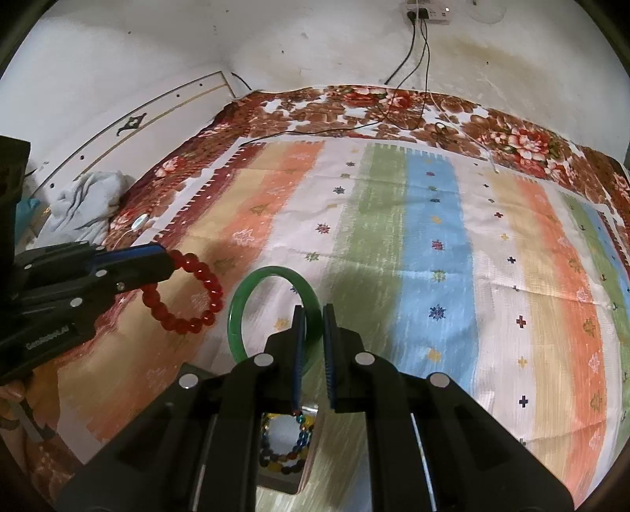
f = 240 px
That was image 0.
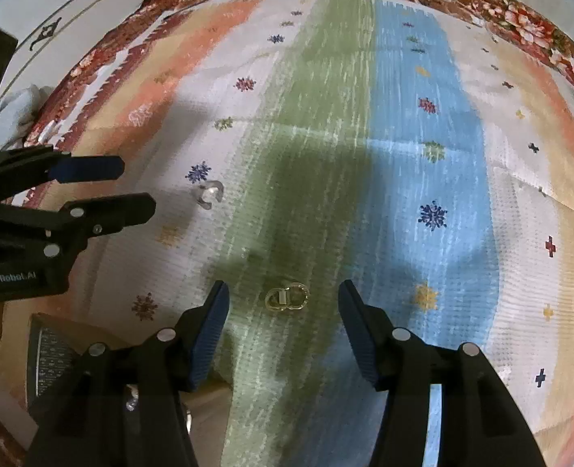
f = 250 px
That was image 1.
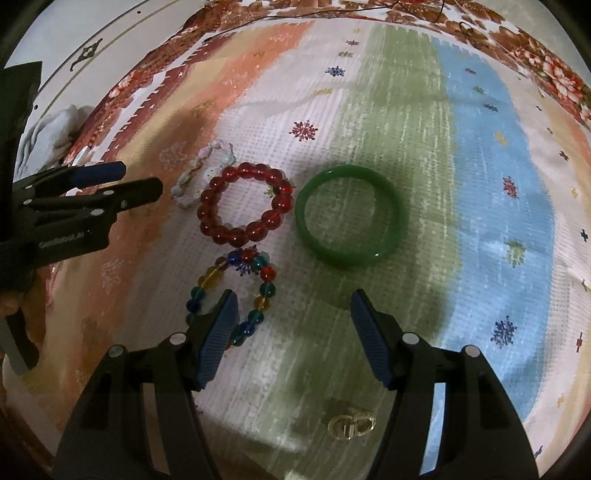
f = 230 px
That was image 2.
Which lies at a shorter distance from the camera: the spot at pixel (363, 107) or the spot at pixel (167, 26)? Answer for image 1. The spot at pixel (363, 107).
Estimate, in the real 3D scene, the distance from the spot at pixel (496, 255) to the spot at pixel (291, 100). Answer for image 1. 0.224 meters
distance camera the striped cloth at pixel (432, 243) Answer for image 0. 0.353 meters or so.
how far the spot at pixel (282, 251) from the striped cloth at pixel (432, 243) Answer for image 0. ~0.241 meters
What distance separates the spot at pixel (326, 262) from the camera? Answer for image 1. 0.159 meters, roughly.
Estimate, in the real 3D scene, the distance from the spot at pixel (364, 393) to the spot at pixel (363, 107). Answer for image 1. 0.227 meters
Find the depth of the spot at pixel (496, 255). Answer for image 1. 0.138 meters.
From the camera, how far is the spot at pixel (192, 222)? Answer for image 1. The spot at pixel (192, 222) sits about 0.182 meters away.
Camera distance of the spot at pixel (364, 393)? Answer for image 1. Roughly 0.123 meters.
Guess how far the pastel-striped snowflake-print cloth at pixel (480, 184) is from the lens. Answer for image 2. Roughly 0.132 meters from the viewpoint.
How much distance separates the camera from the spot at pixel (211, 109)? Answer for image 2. The camera is 0.217 meters from the spot at pixel (211, 109).
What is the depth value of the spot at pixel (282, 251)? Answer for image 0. Depth: 0.377 meters.
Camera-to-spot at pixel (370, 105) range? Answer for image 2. 0.179 meters from the camera.
